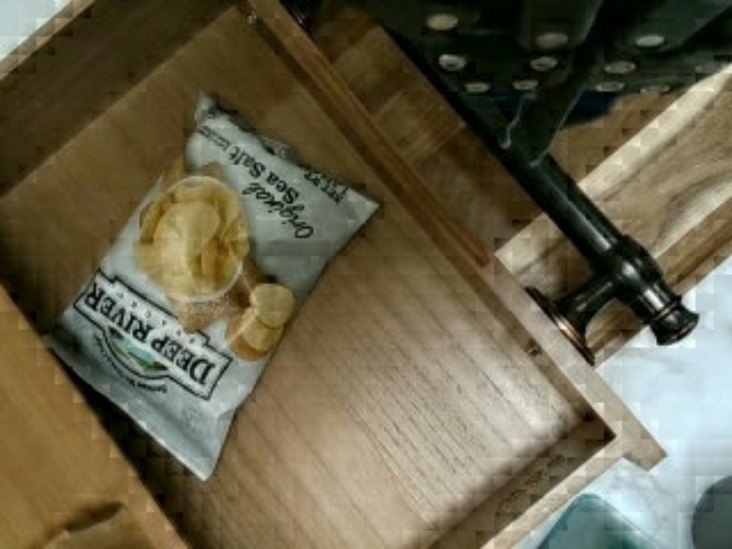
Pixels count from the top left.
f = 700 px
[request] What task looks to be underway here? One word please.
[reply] Retrieving
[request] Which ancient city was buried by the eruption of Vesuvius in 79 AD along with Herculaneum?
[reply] Pompeii
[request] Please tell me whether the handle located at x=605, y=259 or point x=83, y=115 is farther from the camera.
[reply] point x=83, y=115
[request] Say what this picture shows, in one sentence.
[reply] A bag of Deep River sea salt potato chips lies in an open wooden drawer with a dark metal handle, with part of a black gripper at the top right.
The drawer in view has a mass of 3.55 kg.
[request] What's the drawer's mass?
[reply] The drawer's mass is 3.55 kg.
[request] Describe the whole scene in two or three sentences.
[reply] An open wooden drawer is seen from above at an angle, with a silvery-white bag of Deep River Original Sea Salt chips lying inside it. A dark bar handle is on the drawer's front, and a black perforated part, likely the gripper, reaches in from the top right. A pale surface and a teal object are partly visible at the bottom right.
